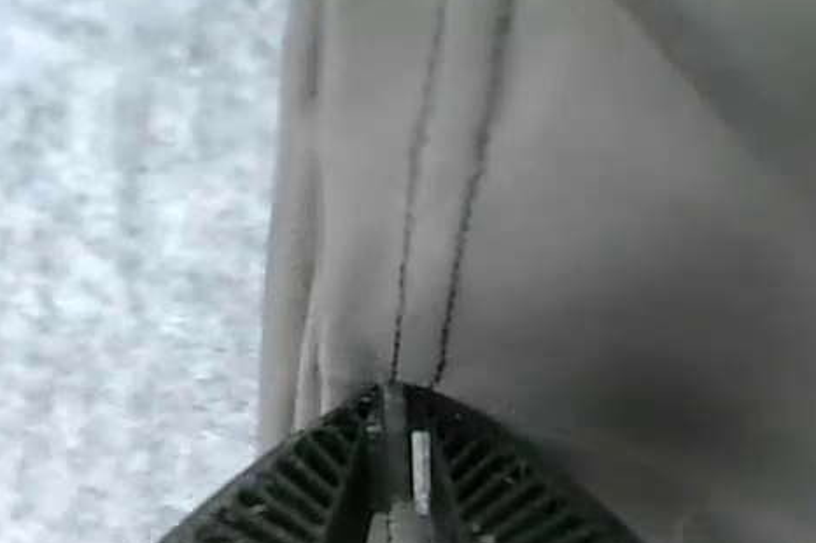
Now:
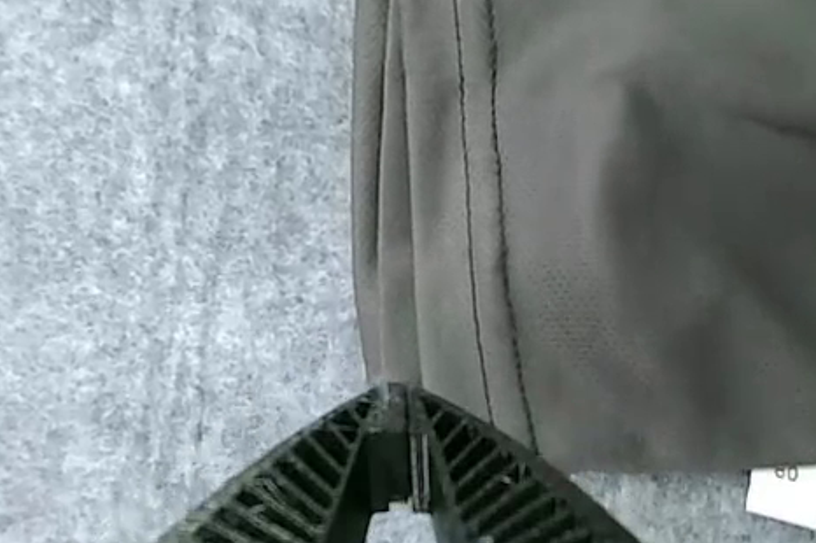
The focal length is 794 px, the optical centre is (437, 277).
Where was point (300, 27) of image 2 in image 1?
[193, 284]
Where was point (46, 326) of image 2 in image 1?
out of view
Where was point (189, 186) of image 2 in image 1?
[27, 456]
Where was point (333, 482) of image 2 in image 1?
on the gripper
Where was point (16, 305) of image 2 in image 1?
out of view
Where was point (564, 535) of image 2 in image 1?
on the gripper
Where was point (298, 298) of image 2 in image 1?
out of view
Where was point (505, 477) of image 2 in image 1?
on the gripper
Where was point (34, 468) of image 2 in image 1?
out of view
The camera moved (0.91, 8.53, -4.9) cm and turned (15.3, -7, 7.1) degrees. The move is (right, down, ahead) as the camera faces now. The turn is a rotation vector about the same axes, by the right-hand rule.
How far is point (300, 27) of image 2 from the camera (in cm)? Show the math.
Match in image 1: (193, 284)
Lens distortion: small
Corrected for the turn = (193, 284) rotated by (-15.3, 7, -7.1) degrees = (304, 523)
Disparity in y = 523 - 27 = 496 px
Pixels from centre = 523 - 277 = 246 px
Depth = (focal length * move down - pixels from centre * move ahead) / disparity = (794 * 8.53 - 246 * (-4.9)) / 496 = (6772.82 - (-1205.4)) / 496 = 7978.22 / 496 = 16.1 cm
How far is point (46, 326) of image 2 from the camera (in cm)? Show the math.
Match in image 1: out of view, so can't triangulate
Depth by eye ≈ 17.1 cm
